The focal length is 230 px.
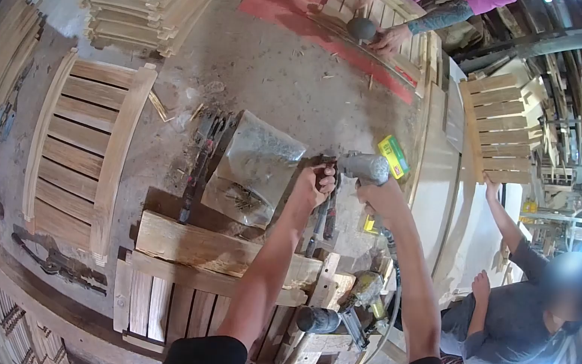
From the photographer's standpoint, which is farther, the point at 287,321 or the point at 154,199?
the point at 287,321

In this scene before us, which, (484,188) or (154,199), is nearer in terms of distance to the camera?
(154,199)

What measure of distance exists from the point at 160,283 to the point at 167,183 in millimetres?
224

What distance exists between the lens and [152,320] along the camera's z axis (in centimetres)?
40.8

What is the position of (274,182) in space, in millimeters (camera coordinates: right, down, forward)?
(-36, 0, 513)

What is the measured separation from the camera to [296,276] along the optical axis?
1.712ft

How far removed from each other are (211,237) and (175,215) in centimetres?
9.6

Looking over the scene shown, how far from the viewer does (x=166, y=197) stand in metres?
0.449

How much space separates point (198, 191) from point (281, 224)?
19.0 centimetres

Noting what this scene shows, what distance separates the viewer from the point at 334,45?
584 millimetres

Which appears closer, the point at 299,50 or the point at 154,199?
the point at 154,199

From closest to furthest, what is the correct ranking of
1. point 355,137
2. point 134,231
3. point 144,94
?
point 144,94, point 134,231, point 355,137

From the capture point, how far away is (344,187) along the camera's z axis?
59.9cm

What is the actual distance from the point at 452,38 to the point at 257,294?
2740 mm

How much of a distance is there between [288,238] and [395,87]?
1.962 ft

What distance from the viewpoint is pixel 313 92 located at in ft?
1.851

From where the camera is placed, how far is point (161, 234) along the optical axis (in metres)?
0.412

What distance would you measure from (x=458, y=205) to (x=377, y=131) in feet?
1.485

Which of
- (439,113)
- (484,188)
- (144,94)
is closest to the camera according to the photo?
(144,94)

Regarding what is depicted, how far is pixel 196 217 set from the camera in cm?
46.8

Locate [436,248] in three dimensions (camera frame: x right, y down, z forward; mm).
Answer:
(526, 240, 692)

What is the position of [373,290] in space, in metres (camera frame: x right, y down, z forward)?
(0.232, 0.304, 0.571)

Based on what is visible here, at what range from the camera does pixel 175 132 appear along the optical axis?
0.454 m
